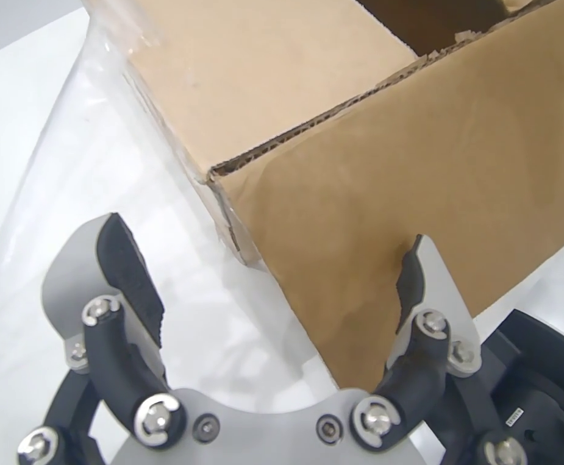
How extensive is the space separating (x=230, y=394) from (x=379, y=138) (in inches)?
8.52

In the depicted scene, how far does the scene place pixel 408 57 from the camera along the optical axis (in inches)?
5.18

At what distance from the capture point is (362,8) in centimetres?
14.2

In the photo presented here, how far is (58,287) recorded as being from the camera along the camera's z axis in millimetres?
77

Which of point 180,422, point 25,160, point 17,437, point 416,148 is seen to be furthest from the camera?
point 25,160

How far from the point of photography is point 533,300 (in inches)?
20.34

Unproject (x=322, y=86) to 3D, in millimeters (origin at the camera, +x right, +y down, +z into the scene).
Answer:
(18, -64, 126)

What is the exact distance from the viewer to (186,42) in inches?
5.08

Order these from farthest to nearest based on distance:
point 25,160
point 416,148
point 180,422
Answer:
1. point 25,160
2. point 416,148
3. point 180,422

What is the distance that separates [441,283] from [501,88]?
97 millimetres

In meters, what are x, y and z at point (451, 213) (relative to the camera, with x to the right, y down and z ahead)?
(0.076, -0.008, 0.133)

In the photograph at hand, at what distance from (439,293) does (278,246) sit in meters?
0.06

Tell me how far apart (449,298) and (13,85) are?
47.4 centimetres

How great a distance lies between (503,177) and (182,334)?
0.24m

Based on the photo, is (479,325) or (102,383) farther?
(479,325)

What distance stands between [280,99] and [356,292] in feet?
0.29

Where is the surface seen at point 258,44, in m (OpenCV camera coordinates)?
(-0.011, -0.088, 0.131)

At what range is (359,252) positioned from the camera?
0.406 feet

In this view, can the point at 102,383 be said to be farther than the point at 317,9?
No

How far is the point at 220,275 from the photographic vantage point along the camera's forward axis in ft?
0.85

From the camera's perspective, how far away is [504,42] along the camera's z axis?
0.12 m

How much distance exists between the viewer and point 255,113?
11.9 centimetres

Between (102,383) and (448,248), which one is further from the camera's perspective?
(448,248)
